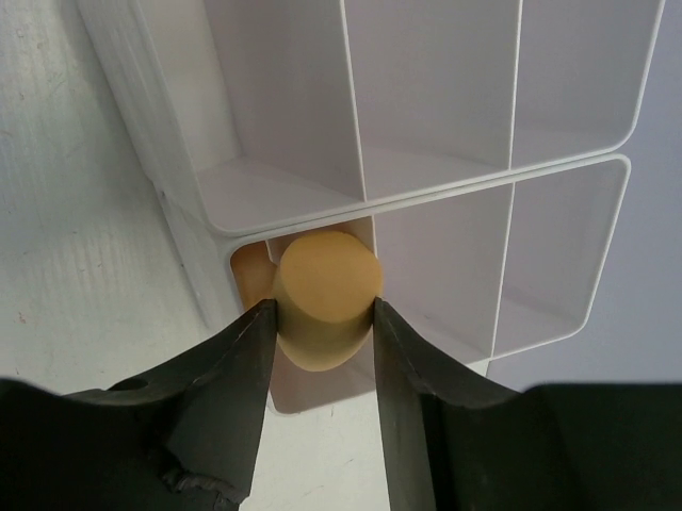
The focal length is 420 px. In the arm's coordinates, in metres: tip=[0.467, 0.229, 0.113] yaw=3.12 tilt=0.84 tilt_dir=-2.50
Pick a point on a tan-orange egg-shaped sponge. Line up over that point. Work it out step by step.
Tan-orange egg-shaped sponge: at (327, 279)
Going straight down, the gripper lands at: (323, 308)
Offset right in the picture ~ -0.001 m
Offset up in the picture ~ 0.014 m
Picture right, in the arm's axes = (cos(yaw), sin(yaw)) = (cos(3.12), sin(3.12)) = (-1.000, 0.022)
Picture up, in the arm's axes = (-sin(yaw), cos(yaw)) = (-0.022, -1.000)
Move = offset right * picture right + offset up * picture up = -0.001 * (-1.000, 0.022) + 0.014 * (-0.022, -1.000) = (0.001, -0.014) m
Target = tip + move = (0.467, 0.229) + (0.001, -0.014) = (0.468, 0.215) m
Distance to move = sqrt(0.001**2 + (-0.014)**2) = 0.014 m
Already lined up (within 0.02 m)? 0.014 < 0.02, so yes
